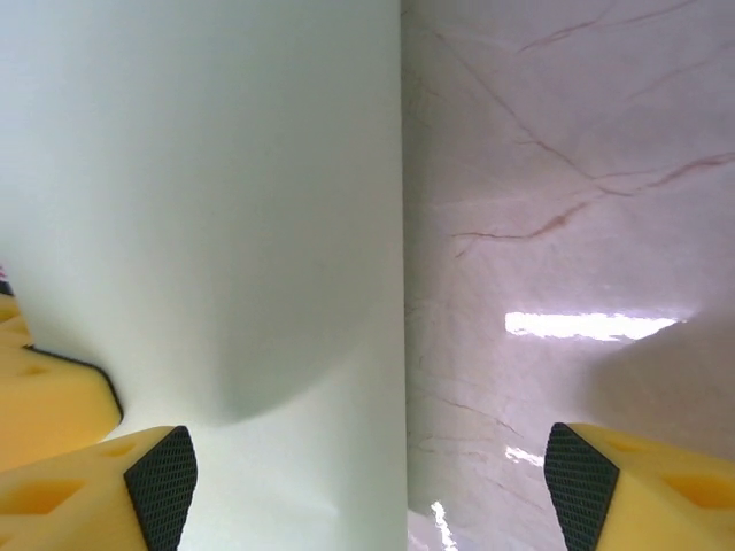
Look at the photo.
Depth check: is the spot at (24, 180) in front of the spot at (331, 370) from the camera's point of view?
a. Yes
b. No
a

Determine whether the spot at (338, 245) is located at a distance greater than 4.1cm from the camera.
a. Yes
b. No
a

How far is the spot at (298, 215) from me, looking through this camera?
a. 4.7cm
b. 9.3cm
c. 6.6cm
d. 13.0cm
b

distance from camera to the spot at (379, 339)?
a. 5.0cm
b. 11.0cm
b

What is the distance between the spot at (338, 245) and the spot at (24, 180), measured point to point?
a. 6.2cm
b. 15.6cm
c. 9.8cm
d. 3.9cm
a

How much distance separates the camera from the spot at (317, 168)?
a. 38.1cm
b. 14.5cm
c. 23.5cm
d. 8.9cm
d

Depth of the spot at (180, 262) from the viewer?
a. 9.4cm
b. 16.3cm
a

